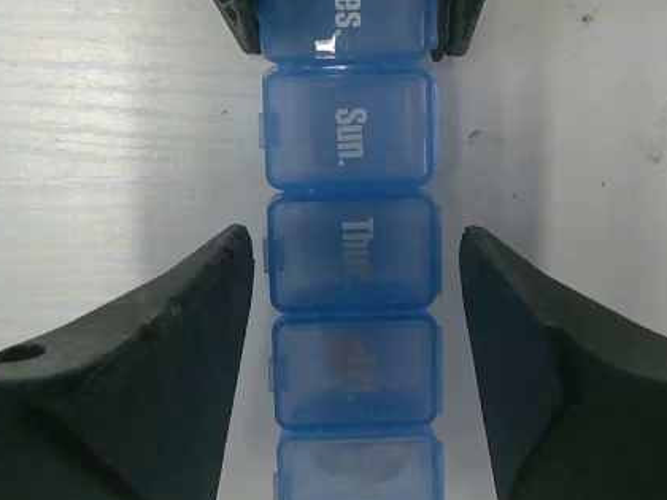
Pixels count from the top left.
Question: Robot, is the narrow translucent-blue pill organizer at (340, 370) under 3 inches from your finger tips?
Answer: Yes.

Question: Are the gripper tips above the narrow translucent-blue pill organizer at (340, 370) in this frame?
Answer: Yes.

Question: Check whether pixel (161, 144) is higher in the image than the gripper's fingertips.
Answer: Yes.

